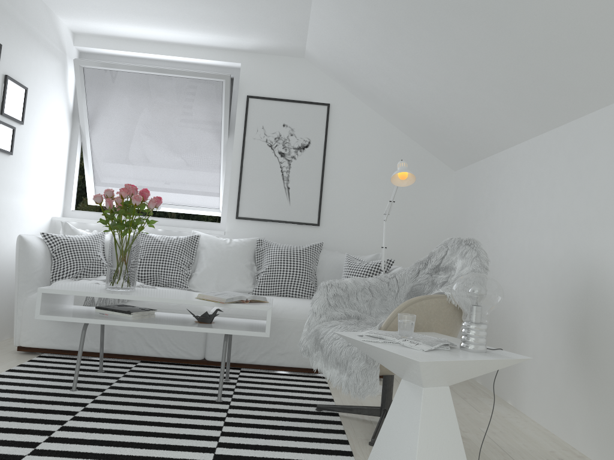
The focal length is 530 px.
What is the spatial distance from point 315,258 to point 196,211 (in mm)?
1500

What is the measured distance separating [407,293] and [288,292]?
1.25 meters

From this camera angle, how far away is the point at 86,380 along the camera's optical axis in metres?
2.94

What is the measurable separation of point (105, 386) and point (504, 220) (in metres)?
2.65

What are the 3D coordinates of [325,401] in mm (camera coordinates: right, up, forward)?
(101, -946, 2940)

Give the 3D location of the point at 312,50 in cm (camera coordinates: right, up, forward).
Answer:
(5, 147, 433)

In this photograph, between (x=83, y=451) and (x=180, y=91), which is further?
(x=180, y=91)

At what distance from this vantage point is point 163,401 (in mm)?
2682

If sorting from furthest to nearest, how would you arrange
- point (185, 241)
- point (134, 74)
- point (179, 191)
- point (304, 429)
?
point (179, 191), point (134, 74), point (185, 241), point (304, 429)

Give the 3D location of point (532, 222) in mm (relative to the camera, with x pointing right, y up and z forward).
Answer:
(1333, 44, 3140)

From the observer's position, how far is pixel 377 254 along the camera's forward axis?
4.00 meters

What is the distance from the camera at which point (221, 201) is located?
16.4 ft

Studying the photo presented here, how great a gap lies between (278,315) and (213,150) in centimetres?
194

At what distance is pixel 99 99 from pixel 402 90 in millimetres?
2586

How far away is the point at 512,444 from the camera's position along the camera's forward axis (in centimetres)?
249

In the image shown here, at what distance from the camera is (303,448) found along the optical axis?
7.24ft

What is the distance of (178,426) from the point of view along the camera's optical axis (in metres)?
2.34

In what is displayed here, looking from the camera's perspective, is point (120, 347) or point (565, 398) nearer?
point (565, 398)

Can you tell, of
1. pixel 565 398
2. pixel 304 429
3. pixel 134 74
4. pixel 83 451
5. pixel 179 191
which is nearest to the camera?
pixel 83 451

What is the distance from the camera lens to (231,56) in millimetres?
4600

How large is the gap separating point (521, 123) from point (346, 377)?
1884 millimetres

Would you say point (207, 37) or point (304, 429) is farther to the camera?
point (207, 37)

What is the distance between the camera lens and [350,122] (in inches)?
183
